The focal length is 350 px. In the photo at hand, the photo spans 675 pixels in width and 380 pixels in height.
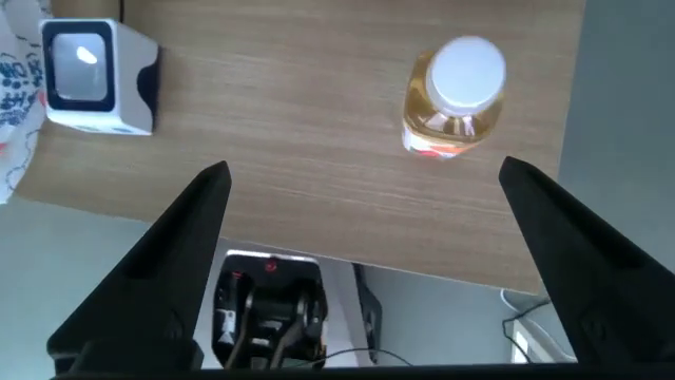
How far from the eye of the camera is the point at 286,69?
38.5 cm

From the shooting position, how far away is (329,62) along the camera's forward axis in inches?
14.85

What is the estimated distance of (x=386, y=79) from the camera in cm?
36.6

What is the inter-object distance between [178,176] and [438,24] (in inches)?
13.17

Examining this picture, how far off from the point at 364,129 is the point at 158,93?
0.828 ft

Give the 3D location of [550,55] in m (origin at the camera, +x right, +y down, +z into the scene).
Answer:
(0.209, -0.130, 0.336)

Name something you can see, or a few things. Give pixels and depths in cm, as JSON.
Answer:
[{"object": "scanner", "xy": [90, 76], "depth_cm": 35.6}, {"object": "yellow bottle", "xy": [456, 95], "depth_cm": 20.4}]

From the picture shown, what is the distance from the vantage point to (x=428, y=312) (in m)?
1.023

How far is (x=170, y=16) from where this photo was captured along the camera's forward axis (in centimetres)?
41.1

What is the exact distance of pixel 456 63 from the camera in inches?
7.97

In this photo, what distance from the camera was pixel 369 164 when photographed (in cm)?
37.2

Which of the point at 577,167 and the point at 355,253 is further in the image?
the point at 577,167

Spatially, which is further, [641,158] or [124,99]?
[641,158]

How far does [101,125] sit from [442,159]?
0.367 metres

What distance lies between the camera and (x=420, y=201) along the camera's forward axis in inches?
14.33

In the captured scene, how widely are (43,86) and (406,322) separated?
988mm

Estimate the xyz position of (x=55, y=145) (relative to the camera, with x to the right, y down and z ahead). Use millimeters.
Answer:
(-358, -54, 434)

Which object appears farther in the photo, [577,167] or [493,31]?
[577,167]
